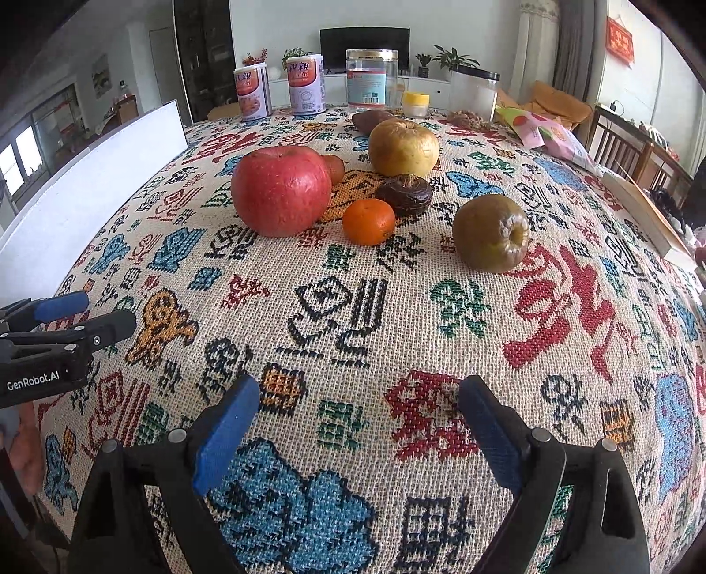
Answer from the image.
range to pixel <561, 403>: 10.3cm
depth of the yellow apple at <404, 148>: 19.0cm
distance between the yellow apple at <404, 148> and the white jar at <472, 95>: 29.7cm
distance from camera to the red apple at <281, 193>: 14.3cm
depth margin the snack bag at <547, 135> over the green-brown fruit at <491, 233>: 16.3cm
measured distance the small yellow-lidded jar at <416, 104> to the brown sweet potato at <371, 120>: 15.7cm
